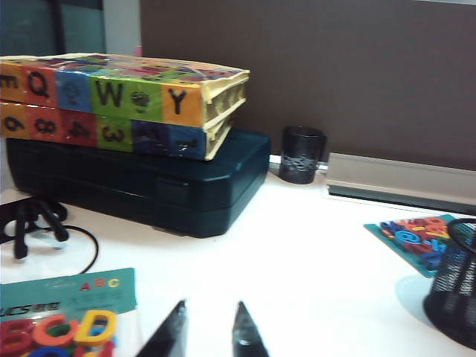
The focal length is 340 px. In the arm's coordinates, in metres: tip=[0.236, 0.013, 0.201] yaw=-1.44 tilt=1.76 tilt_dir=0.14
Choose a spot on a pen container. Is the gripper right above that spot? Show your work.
Pen container: at (450, 301)
Spot straight below the gripper: below the picture
Error right in the picture ≈ 0.218 m
Error up in the picture ≈ 0.200 m
Picture right, in the arm's axes = (cos(yaw), sin(yaw)) = (cos(-1.44), sin(-1.44)) = (0.130, -0.991)
Picture up, in the arm's axes = (-sin(yaw), cos(yaw)) = (0.991, 0.130)
Move = error right × picture right + error up × picture up = 0.218 × (0.130, -0.991) + 0.200 × (0.991, 0.130) = (0.227, -0.190) m
New position = tip + move = (0.236, 0.013) + (0.227, -0.190) = (0.463, -0.177) m
Distance to move = √(0.227² + (-0.190)²) = 0.296 m
Lined up (within 0.02 m)? 0.296 ≥ 0.02, so no
